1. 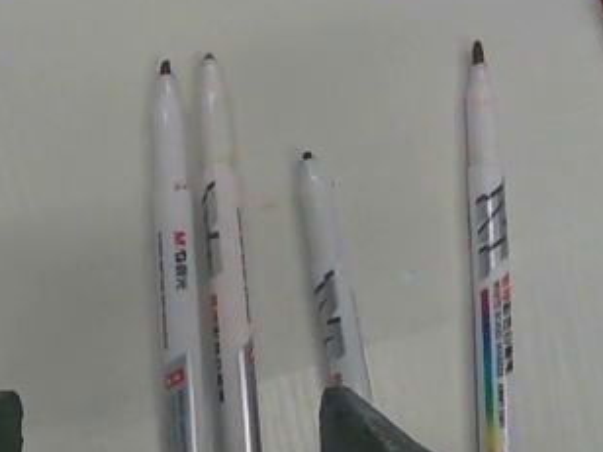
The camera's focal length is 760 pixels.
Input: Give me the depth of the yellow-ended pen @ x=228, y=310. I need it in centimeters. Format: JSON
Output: {"answer_cm": 20.0}
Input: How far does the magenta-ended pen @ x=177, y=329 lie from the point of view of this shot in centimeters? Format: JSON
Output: {"answer_cm": 19.7}
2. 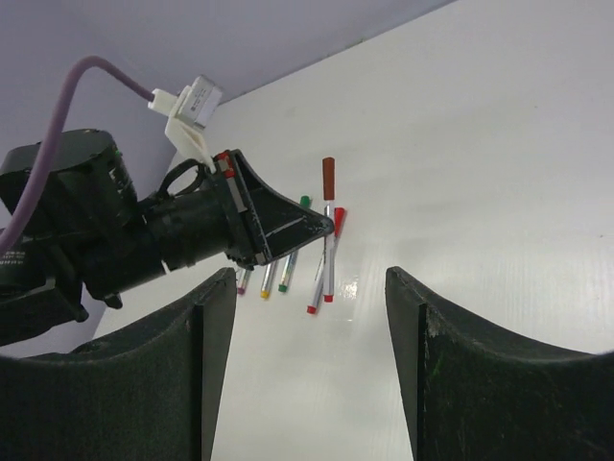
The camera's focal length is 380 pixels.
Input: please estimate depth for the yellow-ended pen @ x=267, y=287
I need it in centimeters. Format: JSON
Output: {"answer_cm": 50.4}
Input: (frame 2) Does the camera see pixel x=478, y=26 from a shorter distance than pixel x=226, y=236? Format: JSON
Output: {"answer": false}
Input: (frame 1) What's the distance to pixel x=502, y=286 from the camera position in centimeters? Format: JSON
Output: {"answer_cm": 23.0}
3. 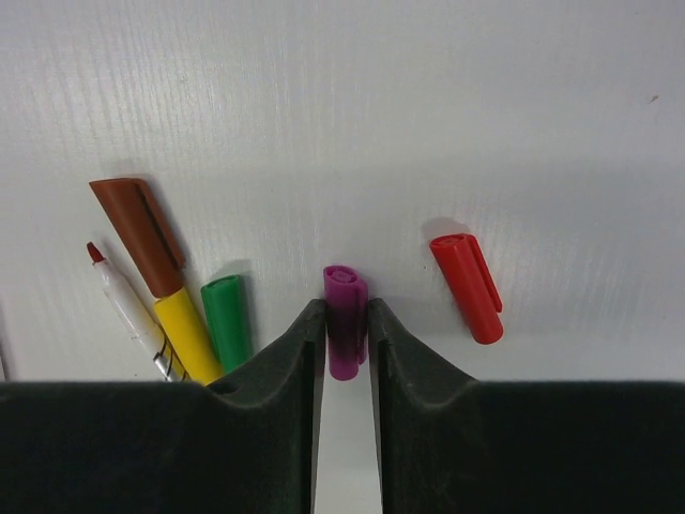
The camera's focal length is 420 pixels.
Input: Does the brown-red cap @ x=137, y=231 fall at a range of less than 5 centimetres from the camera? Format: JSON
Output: {"answer": false}
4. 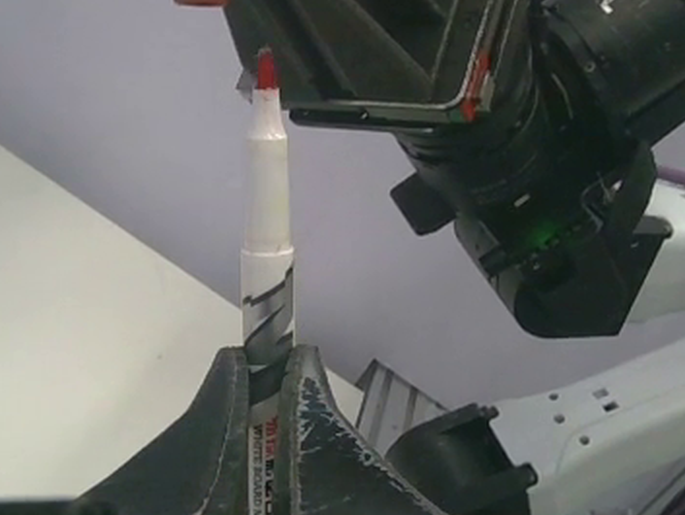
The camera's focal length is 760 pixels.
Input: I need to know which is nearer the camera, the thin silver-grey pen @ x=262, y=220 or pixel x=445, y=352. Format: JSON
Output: {"answer": "thin silver-grey pen @ x=262, y=220"}
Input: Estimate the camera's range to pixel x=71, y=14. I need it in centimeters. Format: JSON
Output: {"answer_cm": 71.4}
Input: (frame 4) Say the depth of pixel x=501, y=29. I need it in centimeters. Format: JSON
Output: {"answer_cm": 21.0}
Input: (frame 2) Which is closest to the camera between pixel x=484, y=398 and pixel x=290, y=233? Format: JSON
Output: {"answer": "pixel x=484, y=398"}
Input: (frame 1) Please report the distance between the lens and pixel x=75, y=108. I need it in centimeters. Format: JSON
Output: {"answer_cm": 18.9}
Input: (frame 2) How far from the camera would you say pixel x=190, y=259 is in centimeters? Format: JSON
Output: {"answer_cm": 29.7}
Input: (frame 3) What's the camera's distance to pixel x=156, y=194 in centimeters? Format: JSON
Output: {"answer_cm": 13.5}
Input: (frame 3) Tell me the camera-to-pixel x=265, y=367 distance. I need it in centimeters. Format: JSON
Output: {"answer_cm": 8.6}
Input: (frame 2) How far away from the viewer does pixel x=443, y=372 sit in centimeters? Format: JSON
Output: {"answer_cm": 8.3}
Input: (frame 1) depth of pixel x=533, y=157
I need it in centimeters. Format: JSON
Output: {"answer_cm": 24.1}
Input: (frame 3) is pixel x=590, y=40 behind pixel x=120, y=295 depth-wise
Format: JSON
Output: {"answer": false}
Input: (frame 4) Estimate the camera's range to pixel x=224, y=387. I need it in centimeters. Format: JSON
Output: {"answer_cm": 11.9}
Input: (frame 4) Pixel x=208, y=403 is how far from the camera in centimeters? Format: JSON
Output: {"answer_cm": 11.1}
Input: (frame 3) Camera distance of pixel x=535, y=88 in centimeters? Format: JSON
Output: {"answer_cm": 12.1}
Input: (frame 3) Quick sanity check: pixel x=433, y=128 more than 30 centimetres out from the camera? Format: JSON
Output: {"answer": false}
